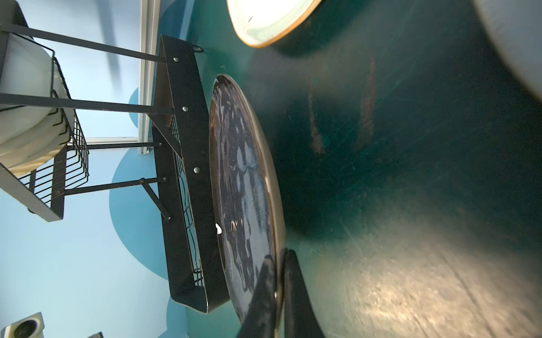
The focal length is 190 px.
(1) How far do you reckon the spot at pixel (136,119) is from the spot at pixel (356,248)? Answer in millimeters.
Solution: Around 821 mm.
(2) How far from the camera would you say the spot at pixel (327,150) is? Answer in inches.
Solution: The camera is 5.9 in from the spot at pixel (327,150).
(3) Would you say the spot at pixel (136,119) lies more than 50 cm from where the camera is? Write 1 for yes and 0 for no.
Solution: 1
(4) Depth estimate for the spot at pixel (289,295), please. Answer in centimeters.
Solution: It's about 6.7 cm away.
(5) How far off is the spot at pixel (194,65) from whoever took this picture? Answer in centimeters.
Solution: That's 33.4 cm.
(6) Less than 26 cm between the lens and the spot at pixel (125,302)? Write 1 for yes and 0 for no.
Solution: 0
